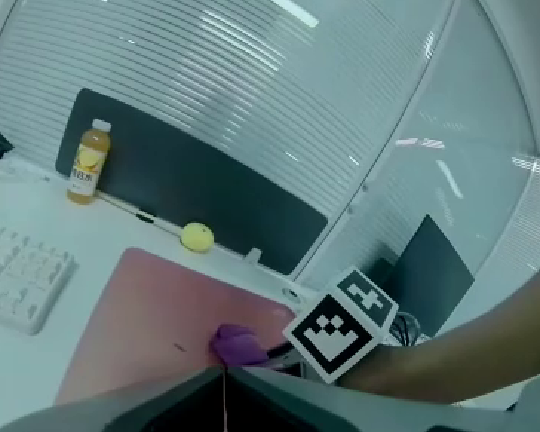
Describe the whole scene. A tilted wide-angle view shows a white desk with a pink mat, a white keyboard, a bottle of yellow drink and a round yellow object in front of a dark panel. A purple cloth lies on the mat near the gripper, and an arm reaches in from the right beside a cube with black and white markers. Behind the desk are glass walls with blinds.
How far is the purple cloth @ (236,343) from where the picture was taken? The depth of the purple cloth @ (236,343) is 10.4 inches.
Is the point at (334,273) nearer to the point the photo was taken from than the point at (140,365)? Reply YES or NO. NO
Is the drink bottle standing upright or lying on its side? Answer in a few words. Standing upright
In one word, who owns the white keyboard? Unknown; the photo can't tell.
